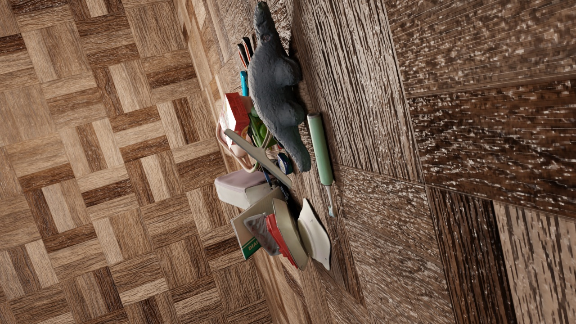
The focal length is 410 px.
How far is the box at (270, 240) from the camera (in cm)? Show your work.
Edge pixels: (270, 214), (295, 267)
Actual size across the line of sight ~ 17.2 cm
Apparent size = sqrt((295 - 270)**2 + (267 - 214)**2) = 59 px
Distance from the camera = focal length * actual size / apparent size = 410 * 17.2 / 59 = 119.5 cm
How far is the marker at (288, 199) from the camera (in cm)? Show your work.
Edge pixels: (277, 180), (296, 220)
Actual size across the line of sight ~ 13.3 cm
Apparent size = sqrt((296 - 277)**2 + (220 - 180)**2) = 44 px
Distance from the camera = focal length * actual size / apparent size = 410 * 13.3 / 44 = 123.9 cm
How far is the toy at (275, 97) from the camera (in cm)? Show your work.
Edge pixels: (261, 1), (308, 171)
Actual size across the line of sight ~ 36.7 cm
Apparent size = sqrt((308 - 261)**2 + (171 - 1)**2) = 176 px
Distance from the camera = focal length * actual size / apparent size = 410 * 36.7 / 176 = 85.5 cm
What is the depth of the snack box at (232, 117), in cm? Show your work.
Edge pixels: (225, 93), (233, 143)
Actual size across the line of sight ~ 14.8 cm
Apparent size = sqrt((233 - 225)**2 + (143 - 93)**2) = 51 px
Distance from the camera = focal length * actual size / apparent size = 410 * 14.8 / 51 = 119.0 cm
